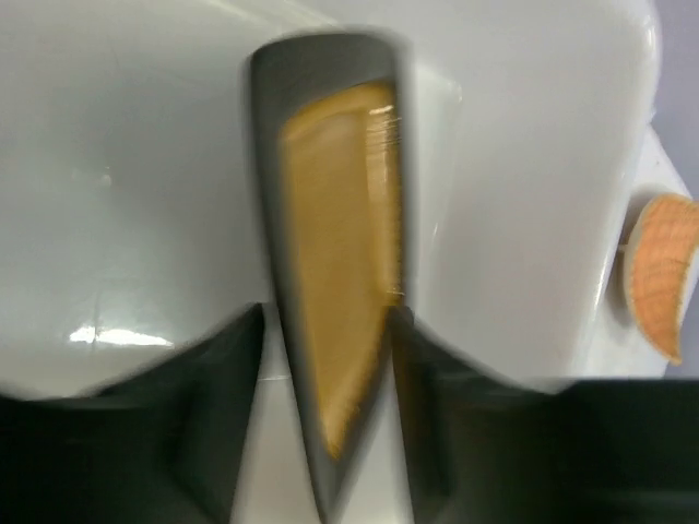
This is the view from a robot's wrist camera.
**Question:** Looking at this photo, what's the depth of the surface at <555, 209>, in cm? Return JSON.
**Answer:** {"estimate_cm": 28.6}

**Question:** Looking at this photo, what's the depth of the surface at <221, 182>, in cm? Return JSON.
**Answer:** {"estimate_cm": 24.8}

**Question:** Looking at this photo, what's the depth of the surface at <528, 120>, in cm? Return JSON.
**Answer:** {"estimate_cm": 29.8}

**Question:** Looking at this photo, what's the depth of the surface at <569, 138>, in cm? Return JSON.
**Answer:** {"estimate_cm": 27.9}

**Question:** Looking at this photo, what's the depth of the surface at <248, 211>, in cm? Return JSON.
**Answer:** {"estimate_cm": 26.1}

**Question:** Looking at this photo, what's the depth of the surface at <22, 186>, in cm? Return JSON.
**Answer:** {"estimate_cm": 19.7}

